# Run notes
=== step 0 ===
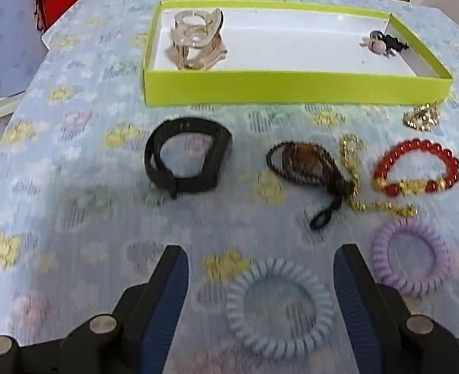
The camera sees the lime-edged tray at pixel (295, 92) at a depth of 28.8 cm.
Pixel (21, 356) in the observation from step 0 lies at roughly 7.2 cm from the camera.
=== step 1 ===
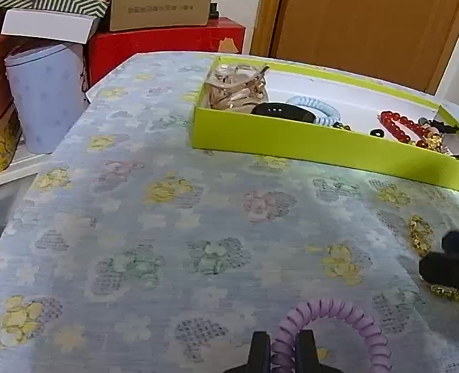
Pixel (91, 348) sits 12.2 cm from the camera.
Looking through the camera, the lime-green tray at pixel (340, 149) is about 24.2 cm away.
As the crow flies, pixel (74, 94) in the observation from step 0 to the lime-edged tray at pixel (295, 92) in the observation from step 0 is 19.0 cm.
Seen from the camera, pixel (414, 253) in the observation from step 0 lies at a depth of 20.2 cm.
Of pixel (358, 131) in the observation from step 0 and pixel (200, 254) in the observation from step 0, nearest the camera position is pixel (200, 254) in the observation from step 0.
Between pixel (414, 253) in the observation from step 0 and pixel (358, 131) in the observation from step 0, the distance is 11.4 cm.
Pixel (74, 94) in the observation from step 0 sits 29.2 cm from the camera.
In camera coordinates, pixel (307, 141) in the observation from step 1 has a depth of 24.1 cm.
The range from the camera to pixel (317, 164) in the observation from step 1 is 25.0 cm.
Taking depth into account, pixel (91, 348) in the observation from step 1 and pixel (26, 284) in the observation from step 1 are 5.6 cm apart.
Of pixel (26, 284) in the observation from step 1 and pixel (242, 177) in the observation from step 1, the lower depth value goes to pixel (26, 284) in the observation from step 1.
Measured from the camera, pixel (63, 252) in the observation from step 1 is 16.4 cm away.
